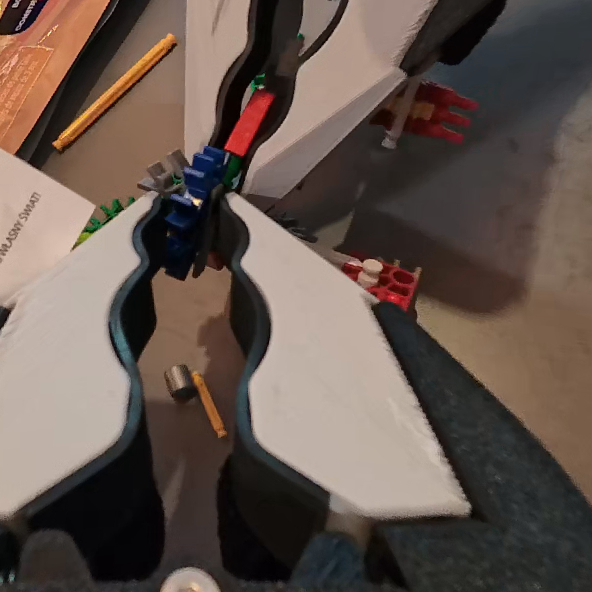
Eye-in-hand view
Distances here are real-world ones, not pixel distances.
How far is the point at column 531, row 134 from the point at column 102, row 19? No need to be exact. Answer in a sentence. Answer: The actual distance between the point at column 531, row 134 and the point at column 102, row 19 is close to 8 in.
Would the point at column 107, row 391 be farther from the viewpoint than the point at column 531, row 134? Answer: no
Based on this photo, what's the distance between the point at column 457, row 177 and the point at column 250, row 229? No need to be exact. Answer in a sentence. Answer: Measured point to point, the point at column 457, row 177 and the point at column 250, row 229 are 5 in apart.
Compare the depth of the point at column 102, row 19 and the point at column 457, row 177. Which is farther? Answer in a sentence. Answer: Out of the point at column 102, row 19 and the point at column 457, row 177, the one further from the camera is the point at column 102, row 19.
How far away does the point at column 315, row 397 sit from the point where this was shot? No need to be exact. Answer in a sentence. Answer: The photo places the point at column 315, row 397 at a depth of 3 in.
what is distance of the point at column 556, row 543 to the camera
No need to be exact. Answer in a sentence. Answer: The z-distance from the camera to the point at column 556, row 543 is 3 in.
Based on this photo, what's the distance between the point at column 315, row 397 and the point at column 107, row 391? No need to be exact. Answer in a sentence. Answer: The point at column 107, row 391 lies at a distance from the point at column 315, row 397 of about 1 in.
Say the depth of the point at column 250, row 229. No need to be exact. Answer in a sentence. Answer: The point at column 250, row 229 lies at roughly 5 in from the camera.
